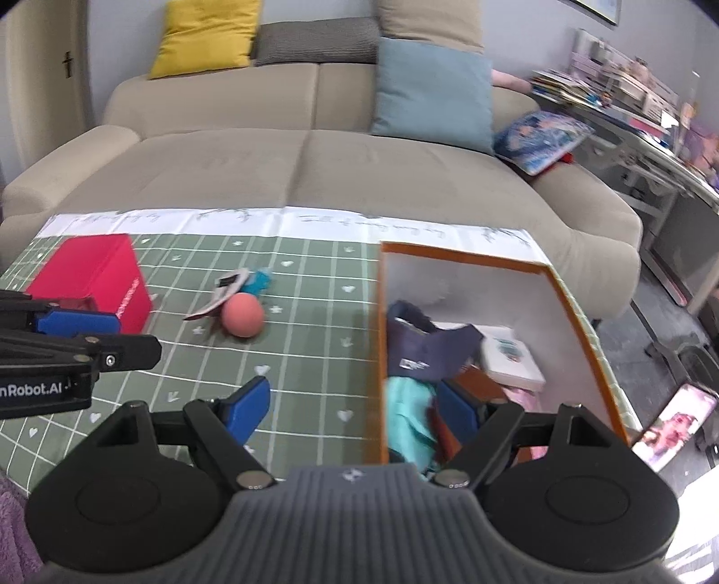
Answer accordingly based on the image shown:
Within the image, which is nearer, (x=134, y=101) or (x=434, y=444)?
(x=434, y=444)

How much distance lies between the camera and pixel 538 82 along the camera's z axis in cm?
110.3

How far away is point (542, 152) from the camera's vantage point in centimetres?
90.6

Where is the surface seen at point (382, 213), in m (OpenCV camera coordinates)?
(0.057, -0.184, 0.677)

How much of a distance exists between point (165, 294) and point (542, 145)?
113.3cm

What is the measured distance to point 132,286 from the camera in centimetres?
35.4

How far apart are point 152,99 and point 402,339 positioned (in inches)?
56.40

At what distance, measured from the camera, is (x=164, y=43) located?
0.92 m

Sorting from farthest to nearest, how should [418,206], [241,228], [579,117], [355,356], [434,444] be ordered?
1. [579,117]
2. [418,206]
3. [241,228]
4. [355,356]
5. [434,444]

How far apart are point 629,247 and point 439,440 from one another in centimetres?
95.1

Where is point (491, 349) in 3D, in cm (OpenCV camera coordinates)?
(15.8, 5.4, 36.5)

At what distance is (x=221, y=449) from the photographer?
6.5 cm

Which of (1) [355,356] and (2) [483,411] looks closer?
(2) [483,411]

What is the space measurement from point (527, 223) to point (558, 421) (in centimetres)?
78.1

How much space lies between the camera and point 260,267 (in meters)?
0.49

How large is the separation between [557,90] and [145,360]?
61.69 inches

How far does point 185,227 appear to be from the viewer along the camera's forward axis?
56.6 centimetres

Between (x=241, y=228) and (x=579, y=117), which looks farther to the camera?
(x=579, y=117)

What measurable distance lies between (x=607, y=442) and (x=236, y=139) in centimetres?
112.6

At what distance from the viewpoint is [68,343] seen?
10.4 cm

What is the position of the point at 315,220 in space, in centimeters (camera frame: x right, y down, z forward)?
(-7.1, -15.2, 61.0)

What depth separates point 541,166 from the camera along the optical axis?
0.92 m

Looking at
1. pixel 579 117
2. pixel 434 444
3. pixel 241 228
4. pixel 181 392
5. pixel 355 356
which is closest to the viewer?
pixel 434 444
